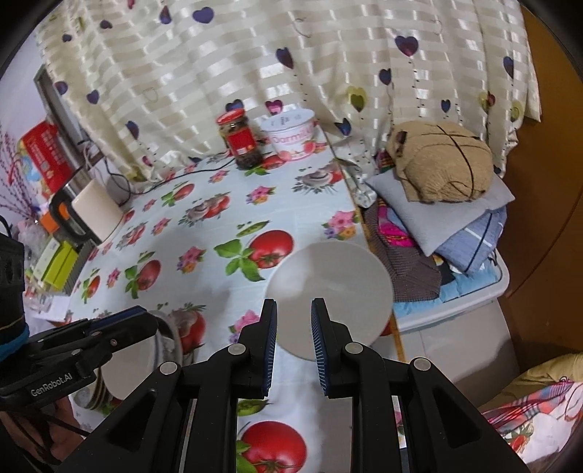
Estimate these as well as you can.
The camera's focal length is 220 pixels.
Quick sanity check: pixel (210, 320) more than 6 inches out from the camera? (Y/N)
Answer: Y
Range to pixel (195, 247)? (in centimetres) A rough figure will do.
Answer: 36 centimetres
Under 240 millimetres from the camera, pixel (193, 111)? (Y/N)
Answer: N
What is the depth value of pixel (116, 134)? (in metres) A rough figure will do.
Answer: 0.47 metres
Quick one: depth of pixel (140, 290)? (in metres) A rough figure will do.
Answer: 0.34 metres
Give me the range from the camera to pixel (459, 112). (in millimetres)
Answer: 460 millimetres
